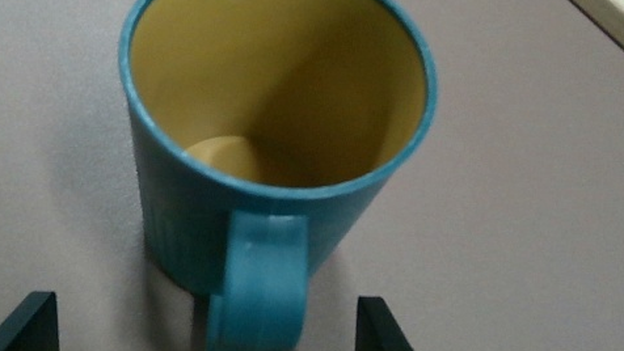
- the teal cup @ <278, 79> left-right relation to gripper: Right
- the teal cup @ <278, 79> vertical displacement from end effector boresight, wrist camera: Up 3 inches
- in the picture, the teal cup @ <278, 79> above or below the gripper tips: Above
